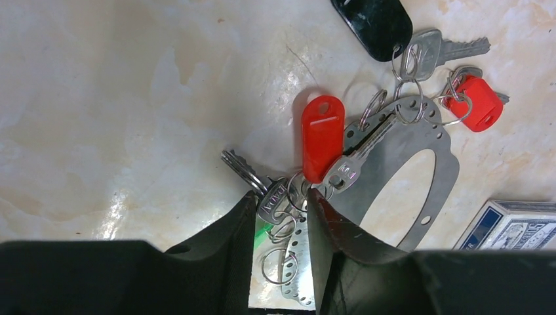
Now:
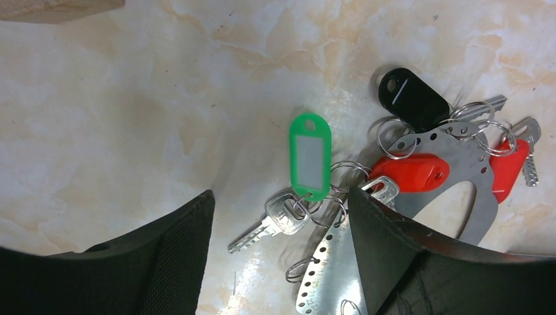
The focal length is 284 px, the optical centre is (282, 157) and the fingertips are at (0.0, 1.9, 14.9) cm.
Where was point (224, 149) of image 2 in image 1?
[231, 80]
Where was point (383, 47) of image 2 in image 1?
out of view
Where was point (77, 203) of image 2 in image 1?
[33, 146]
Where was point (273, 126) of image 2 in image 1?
[289, 54]
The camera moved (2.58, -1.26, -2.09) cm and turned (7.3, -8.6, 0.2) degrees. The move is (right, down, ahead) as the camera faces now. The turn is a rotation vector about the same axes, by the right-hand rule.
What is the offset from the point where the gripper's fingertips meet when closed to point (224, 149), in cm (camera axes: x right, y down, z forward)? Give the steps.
In image 1: (231, 80)
Lens distortion: small
Without the rotation = (231, 80) rotated by (-7.3, 8.6, -0.2) degrees = (275, 119)
Shift in x = 275 - 224 = 51 px
Pixels from centre = 275 - 282 = -7 px
Depth = (focal length × move right - pixels from centre × move ahead) / shift = (284 × 2.58 - (-7) × (-2.09)) / 51 = (732.72 - 14.63) / 51 = 718.09 / 51 = 14.1 cm
Right of the camera = (x - centre x) × depth / focal length = (224 - 282) × 14.1 / 284 = -2.9 cm
Down from the camera = (y - centre y) × depth / focal length = (149 - 157) × 14.1 / 284 = -0.4 cm
From the fingertips = (right, down, depth) - fingertips = (-2.9, -0.4, 14.1) - (0.0, 1.9, 14.9) = (-2.9, -2.3, -0.8) cm
Between the fingers? no
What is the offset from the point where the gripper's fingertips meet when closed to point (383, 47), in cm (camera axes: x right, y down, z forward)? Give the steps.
In image 1: out of view, so can't triangulate
Depth ≈ 13.7 cm
Right of the camera = (x - centre x) × depth / focal length = (383 - 282) × 13.7 / 284 = 4.9 cm
Down from the camera = (y - centre y) × depth / focal length = (47 - 157) × 13.7 / 284 = -5.3 cm
From the fingertips = (right, down, depth) - fingertips = (4.9, -5.3, 13.7) - (0.0, 1.9, 14.9) = (4.9, -7.2, -1.2) cm
Between the fingers? no
